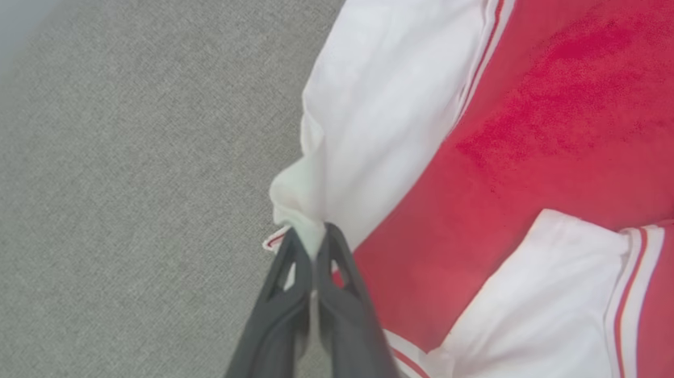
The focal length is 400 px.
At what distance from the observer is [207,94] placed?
0.851 ft

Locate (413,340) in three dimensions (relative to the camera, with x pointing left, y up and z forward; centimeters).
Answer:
(-4.3, -8.5, 21.7)

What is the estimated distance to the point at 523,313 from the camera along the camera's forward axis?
0.668ft

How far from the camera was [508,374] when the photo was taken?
0.633 ft

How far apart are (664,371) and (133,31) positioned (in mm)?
393

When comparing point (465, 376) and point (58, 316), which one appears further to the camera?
point (58, 316)

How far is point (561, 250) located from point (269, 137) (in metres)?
0.178

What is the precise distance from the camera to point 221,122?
0.833 feet

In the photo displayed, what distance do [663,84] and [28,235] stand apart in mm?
413

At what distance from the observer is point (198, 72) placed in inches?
10.39

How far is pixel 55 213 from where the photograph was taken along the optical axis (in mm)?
266

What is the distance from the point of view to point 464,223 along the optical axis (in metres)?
0.223

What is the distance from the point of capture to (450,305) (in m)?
0.216

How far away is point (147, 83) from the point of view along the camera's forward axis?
270 millimetres

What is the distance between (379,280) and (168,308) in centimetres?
13.1

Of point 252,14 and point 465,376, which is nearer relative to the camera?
point 465,376

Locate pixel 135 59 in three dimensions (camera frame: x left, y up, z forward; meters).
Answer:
(0.140, 0.091, 0.276)

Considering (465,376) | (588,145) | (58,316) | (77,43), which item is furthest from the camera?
(77,43)

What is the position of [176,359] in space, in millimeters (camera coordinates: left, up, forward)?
(97, -104, 234)

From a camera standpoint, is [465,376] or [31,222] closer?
[465,376]

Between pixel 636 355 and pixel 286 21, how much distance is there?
0.280m

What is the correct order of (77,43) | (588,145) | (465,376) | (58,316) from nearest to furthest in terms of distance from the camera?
(465,376), (588,145), (58,316), (77,43)

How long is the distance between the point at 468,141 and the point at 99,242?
9.51 inches
